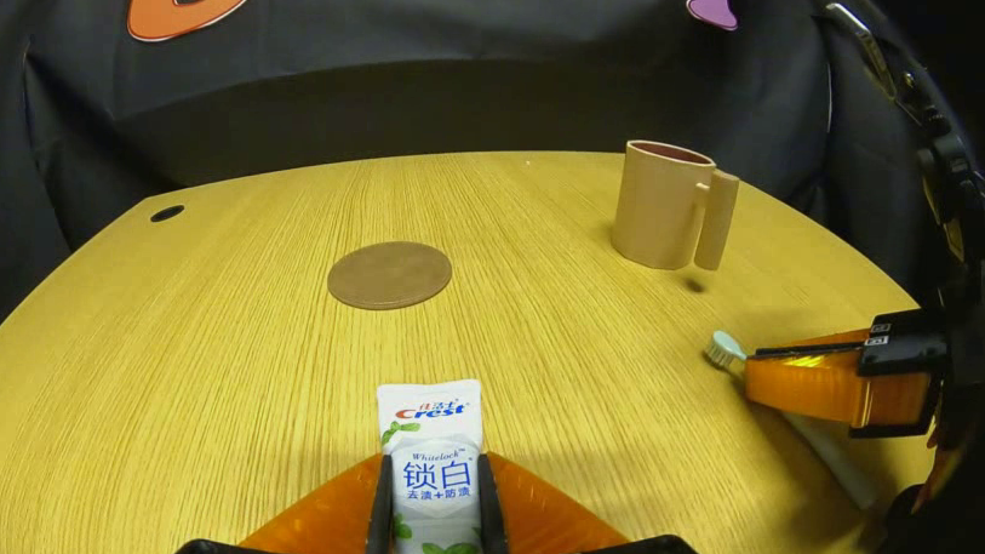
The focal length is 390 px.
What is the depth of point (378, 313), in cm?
24.7
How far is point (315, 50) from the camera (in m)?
0.436
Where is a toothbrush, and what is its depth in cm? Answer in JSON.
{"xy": [725, 354], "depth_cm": 18.6}
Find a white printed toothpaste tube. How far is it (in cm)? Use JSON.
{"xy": [428, 412], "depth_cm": 14.8}
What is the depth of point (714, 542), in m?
0.106
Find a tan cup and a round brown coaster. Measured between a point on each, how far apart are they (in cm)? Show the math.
Tan cup: pixel (676, 190), depth ~ 22.5 cm
Round brown coaster: pixel (396, 273), depth ~ 28.6 cm
Offset in the image plane ~ 20.9 cm
Depth offset = 28.6 - 22.5 = 6.1 cm
Distance = sqrt(offset in the image plane**2 + depth offset**2) = sqrt(20.9**2 + 6.1**2) = 21.8 cm
